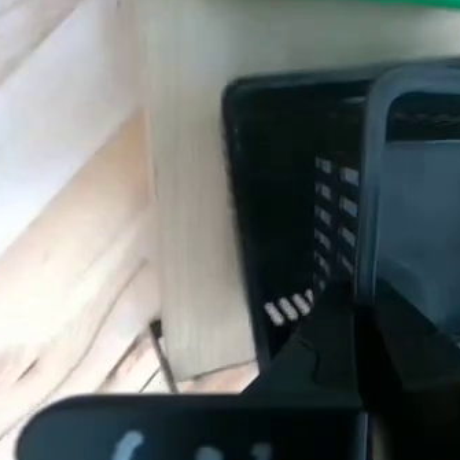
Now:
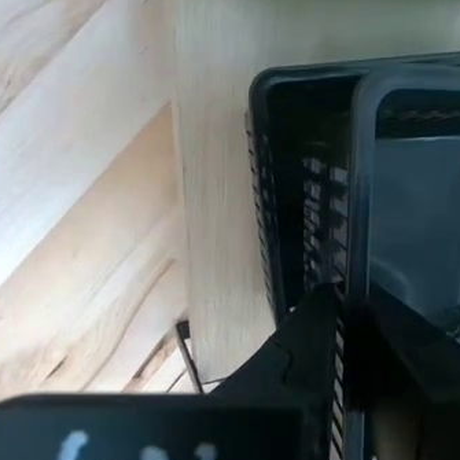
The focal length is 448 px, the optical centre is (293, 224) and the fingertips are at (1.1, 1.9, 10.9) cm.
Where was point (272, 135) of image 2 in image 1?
[245, 140]
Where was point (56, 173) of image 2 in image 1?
[27, 174]
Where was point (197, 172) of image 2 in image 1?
[168, 175]
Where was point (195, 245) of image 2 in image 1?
[168, 245]
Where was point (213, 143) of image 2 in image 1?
[183, 147]
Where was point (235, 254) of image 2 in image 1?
[206, 256]
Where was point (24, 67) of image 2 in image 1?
out of view
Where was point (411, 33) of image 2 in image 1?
[377, 43]
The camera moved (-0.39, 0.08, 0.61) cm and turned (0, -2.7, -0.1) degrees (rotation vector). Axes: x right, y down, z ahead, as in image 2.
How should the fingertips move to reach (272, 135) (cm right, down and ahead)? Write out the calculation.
In image 1: (245, 140)
Lens distortion: small
Corrected for the turn = (245, 140) rotated by (0, 2.7, 0.1) degrees = (266, 140)
Disparity in x = 266 - 272 = -6 px, too small to triangulate
Depth by eye ≈ 13.2 cm
Right of the camera = (x - centre x) × depth / focal length = (272 - 293) × 13.2 / 448 = -0.6 cm
Down from the camera = (y - centre y) × depth / focal length = (135 - 224) × 13.2 / 448 = -2.6 cm
From the fingertips = (right, down, depth) - fingertips = (-0.6, -2.6, 13.2) - (1.1, 1.9, 10.9) = (-1.7, -4.5, 2.3) cm
Between the fingers? no
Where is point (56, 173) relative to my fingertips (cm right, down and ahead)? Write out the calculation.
In image 1: (27, 174)
Lens distortion: small
Corrected for the turn = (27, 174) rotated by (0, 2.7, 0.1) degrees = (55, 175)
Disparity in y = 175 - 173 = 2 px, too small to triangulate
Depth by eye ≈ 19.4 cm
Right of the camera = (x - centre x) × depth / focal length = (56 - 293) × 19.4 / 448 = -10.3 cm
Down from the camera = (y - centre y) × depth / focal length = (173 - 224) × 19.4 / 448 = -2.2 cm
From the fingertips = (right, down, depth) - fingertips = (-10.3, -2.2, 19.4) - (1.1, 1.9, 10.9) = (-11.4, -4.1, 8.5) cm
Between the fingers? no
